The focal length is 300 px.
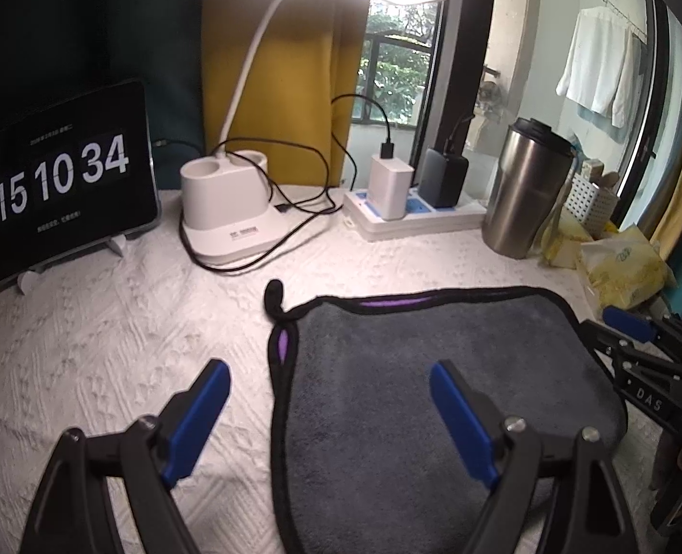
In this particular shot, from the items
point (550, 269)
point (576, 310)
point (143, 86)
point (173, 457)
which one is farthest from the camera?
point (550, 269)

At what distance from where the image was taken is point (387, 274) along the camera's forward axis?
0.273 m

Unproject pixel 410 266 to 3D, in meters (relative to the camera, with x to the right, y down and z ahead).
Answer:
(0.069, -0.011, 0.287)

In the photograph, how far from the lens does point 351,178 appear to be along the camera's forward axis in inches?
13.88

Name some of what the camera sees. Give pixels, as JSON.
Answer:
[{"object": "tablet clock", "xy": [61, 179]}, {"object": "towel", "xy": [425, 389]}]

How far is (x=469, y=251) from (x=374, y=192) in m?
0.132

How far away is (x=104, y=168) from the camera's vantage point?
218mm

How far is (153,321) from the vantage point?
19.1cm

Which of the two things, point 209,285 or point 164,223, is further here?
point 164,223

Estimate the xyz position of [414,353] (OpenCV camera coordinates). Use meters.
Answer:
(0.051, 0.053, 0.193)

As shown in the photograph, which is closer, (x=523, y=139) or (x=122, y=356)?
(x=122, y=356)

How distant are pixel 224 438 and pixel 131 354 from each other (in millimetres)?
95

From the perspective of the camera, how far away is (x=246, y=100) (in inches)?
9.42

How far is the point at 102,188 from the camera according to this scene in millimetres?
221

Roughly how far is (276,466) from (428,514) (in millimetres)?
83

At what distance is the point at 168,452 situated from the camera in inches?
2.29

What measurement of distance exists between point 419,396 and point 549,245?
10.69 inches

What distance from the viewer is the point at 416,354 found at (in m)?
0.192
